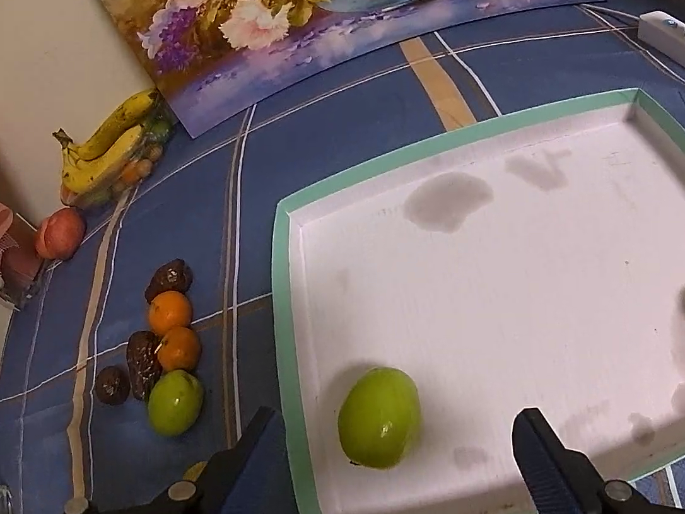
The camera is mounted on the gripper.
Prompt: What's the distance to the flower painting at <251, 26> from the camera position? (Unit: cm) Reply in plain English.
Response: The flower painting at <251, 26> has a depth from the camera of 33.5 centimetres.

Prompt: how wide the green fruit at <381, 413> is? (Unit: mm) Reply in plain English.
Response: The estimated width of the green fruit at <381, 413> is 38 millimetres.

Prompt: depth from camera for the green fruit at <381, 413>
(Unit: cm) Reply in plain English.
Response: The green fruit at <381, 413> is at a depth of 17.4 centimetres.

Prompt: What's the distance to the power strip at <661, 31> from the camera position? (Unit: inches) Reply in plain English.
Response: The power strip at <661, 31> has a depth from the camera of 9.8 inches.

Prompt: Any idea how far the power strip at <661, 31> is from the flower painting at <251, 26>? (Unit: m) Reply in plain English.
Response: The real-world distance between the power strip at <661, 31> and the flower painting at <251, 26> is approximately 0.454 metres.

